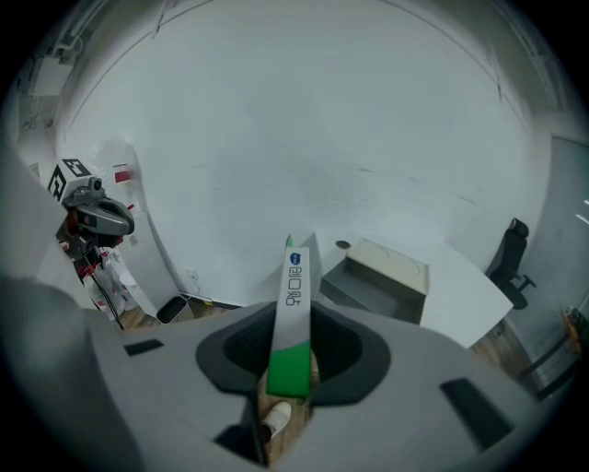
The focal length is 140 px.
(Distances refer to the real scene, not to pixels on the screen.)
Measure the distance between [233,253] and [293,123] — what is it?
0.64 meters

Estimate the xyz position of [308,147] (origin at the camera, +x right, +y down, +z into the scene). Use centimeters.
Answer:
(4.9, -32.2, 46.7)

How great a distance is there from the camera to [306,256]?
5.15 inches

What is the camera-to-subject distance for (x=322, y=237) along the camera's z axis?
0.57 meters

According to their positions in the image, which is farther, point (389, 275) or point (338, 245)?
point (338, 245)

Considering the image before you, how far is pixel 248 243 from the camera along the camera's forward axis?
0.65m

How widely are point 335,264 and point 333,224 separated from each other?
0.23m

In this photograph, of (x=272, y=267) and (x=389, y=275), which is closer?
(x=389, y=275)

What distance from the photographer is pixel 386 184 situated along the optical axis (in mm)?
511

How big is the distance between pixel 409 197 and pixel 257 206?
69.4 centimetres

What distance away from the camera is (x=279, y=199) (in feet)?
1.83

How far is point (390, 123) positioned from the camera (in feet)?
1.31

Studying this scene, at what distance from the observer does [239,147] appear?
466mm

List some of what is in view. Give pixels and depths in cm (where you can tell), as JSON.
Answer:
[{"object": "container", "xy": [378, 277], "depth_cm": 29.4}, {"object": "package", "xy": [292, 309]}]

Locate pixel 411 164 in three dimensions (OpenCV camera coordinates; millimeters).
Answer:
(503, -303, 459)

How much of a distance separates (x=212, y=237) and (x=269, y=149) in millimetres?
493

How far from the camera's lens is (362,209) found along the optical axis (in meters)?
0.56

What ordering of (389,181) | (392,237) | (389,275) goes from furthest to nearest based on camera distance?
1. (392,237)
2. (389,181)
3. (389,275)
